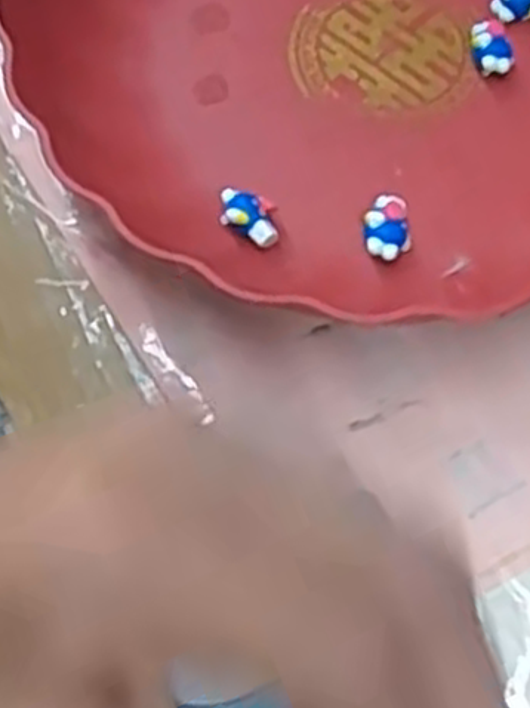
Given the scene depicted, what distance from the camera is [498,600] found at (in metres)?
0.301

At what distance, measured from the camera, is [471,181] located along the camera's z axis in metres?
0.347

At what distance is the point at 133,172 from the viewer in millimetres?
354

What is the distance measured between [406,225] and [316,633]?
0.196 meters

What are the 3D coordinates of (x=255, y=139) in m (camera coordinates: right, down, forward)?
(-0.003, -0.073, 0.359)

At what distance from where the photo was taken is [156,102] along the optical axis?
0.363 metres

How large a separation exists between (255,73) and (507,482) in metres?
0.168

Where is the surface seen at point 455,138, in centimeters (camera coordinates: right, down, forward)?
(6.5, -7.4, 35.5)

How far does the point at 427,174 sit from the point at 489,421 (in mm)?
88

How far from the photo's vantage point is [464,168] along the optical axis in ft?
1.146

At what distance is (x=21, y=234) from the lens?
0.353 m

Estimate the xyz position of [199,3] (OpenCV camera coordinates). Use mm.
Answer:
(-24, -128, 381)

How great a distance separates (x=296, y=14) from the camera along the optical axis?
38.0cm

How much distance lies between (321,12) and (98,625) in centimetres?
27.7

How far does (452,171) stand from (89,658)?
0.770ft

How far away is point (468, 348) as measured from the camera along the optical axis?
32.7cm

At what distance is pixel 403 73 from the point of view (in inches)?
14.40
